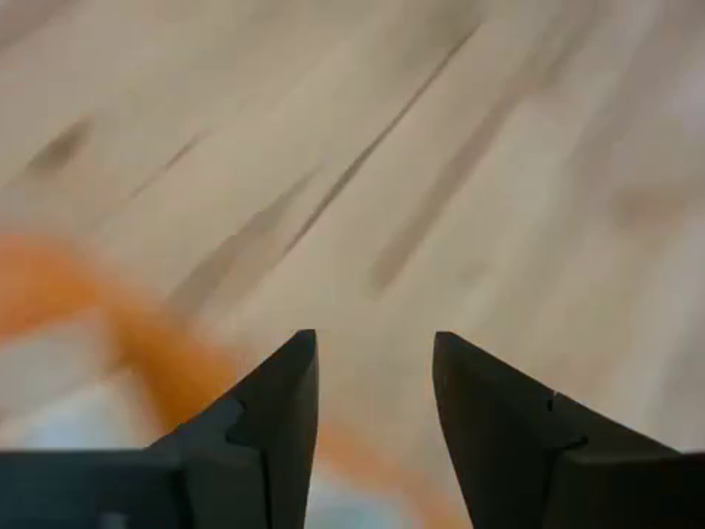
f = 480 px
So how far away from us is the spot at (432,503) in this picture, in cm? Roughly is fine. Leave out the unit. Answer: 21
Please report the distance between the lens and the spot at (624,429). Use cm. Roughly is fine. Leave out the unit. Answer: 6
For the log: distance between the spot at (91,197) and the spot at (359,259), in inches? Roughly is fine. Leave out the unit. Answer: 4
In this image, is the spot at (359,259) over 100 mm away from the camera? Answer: yes
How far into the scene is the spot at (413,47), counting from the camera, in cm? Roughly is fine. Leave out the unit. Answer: 25
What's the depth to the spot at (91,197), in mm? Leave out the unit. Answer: 167
